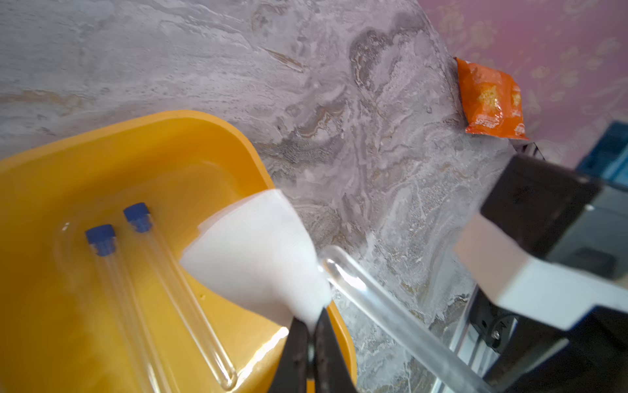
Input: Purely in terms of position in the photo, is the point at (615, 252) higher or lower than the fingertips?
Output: Higher.
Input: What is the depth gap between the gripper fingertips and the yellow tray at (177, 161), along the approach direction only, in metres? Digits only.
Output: 0.126
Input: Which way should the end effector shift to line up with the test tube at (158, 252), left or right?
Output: left
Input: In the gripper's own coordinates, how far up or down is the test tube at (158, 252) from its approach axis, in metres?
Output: down: 0.036
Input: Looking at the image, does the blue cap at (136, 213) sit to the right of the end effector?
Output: Nope.
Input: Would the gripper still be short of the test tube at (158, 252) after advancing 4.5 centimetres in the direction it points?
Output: Yep.
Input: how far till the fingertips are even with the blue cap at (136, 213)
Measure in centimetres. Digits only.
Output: 8.7
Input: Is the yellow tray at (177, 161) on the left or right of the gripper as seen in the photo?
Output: left
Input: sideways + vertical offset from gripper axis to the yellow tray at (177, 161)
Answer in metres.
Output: left: 0.120, then up: 0.022
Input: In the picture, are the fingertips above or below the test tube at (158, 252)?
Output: Below.
